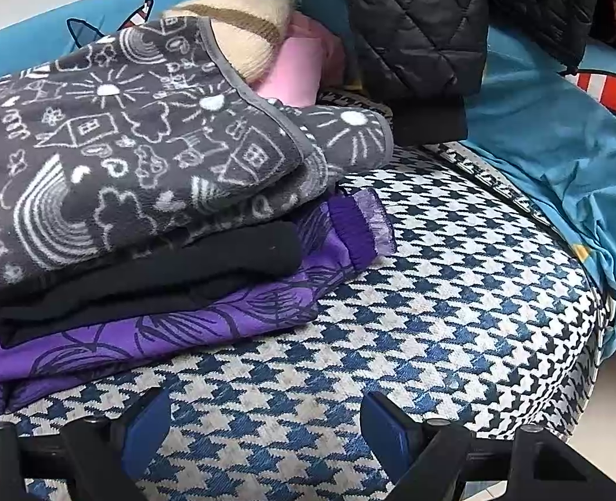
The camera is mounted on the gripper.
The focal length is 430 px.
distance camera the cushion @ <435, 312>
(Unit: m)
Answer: It's 0.283m away.
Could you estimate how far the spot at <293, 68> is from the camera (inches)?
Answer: Roughly 18.1in.
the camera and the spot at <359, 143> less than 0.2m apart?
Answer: Nope
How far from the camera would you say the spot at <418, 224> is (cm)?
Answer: Somewhere near 34.3cm.
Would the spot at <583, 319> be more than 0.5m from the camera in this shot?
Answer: Nope
